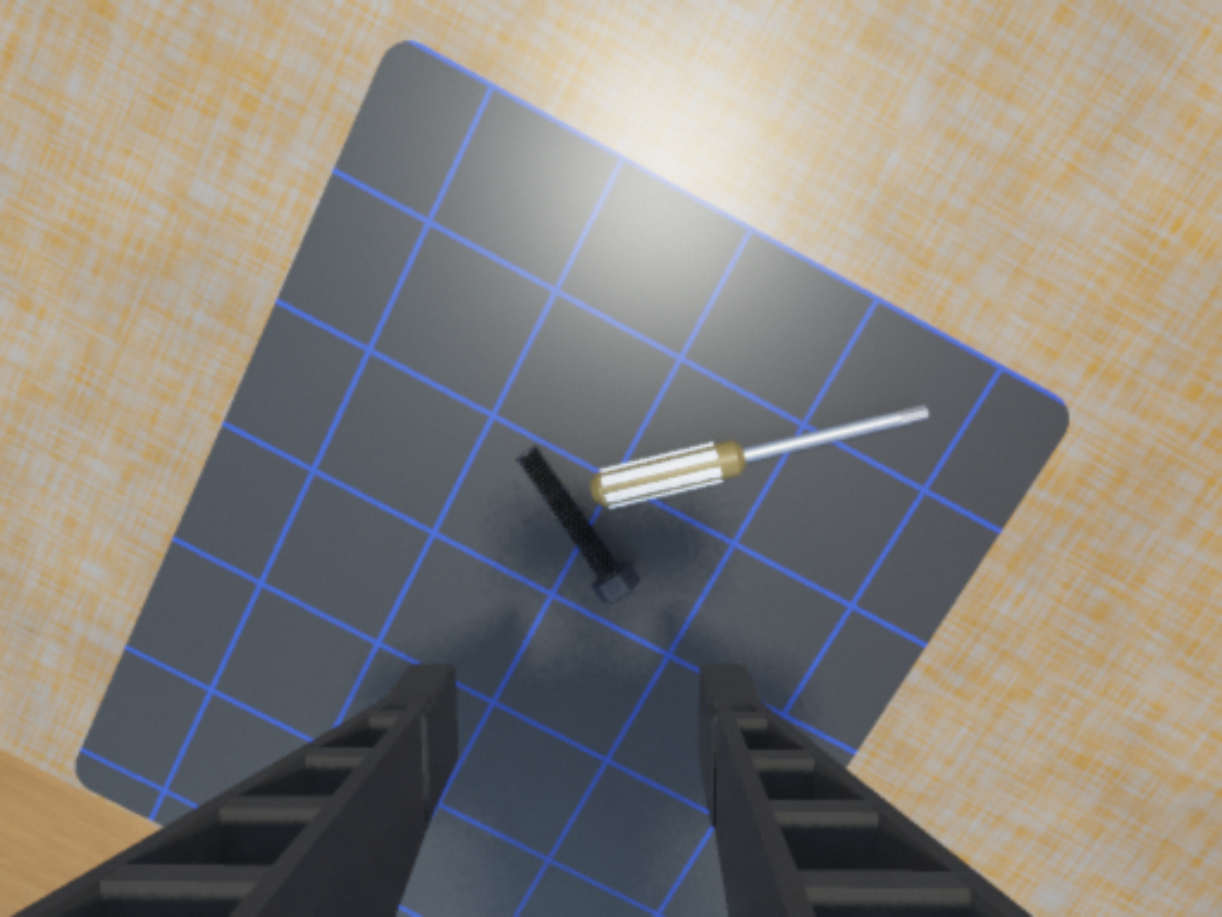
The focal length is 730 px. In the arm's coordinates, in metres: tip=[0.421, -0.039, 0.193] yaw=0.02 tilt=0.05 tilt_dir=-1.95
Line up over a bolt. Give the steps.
Bolt: at (581, 531)
Going straight down, the gripper lands at: (608, 529)
Offset right in the picture ~ -0.010 m
Offset up in the picture ~ 0.002 m
Picture right, in the arm's axes = (cos(yaw), sin(yaw)) = (cos(0.02), sin(0.02)) = (1.000, 0.020)
Picture up, in the arm's axes = (-sin(yaw), cos(yaw)) = (-0.020, 1.000)
Move = offset right * picture right + offset up * picture up = -0.010 * (1.000, 0.020) + 0.002 * (-0.020, 1.000) = (-0.010, 0.002) m
Goal = tip + move = (0.421, -0.039) + (-0.010, 0.002) = (0.411, -0.037) m
Distance to move = sqrt((-0.010)**2 + 0.002**2) = 0.010 m
Lined up before the move (within 0.02 m)? 0.010 < 0.02, so yes
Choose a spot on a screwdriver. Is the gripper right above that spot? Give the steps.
Screwdriver: at (721, 462)
Going straight down, the gripper lands at: (608, 529)
Offset right in the picture ~ 0.042 m
Offset up in the picture ~ 0.028 m
Picture right, in the arm's axes = (cos(yaw), sin(yaw)) = (cos(0.02), sin(0.02)) = (1.000, 0.020)
Picture up, in the arm's axes = (-sin(yaw), cos(yaw)) = (-0.020, 1.000)
Move = offset right * picture right + offset up * picture up = 0.042 * (1.000, 0.020) + 0.028 * (-0.020, 1.000) = (0.041, 0.029) m
Goal = tip + move = (0.421, -0.039) + (0.041, 0.029) = (0.462, -0.010) m
Distance to move = sqrt(0.041**2 + 0.029**2) = 0.050 m
Lined up (within 0.02 m)? 0.050 >= 0.02, so no
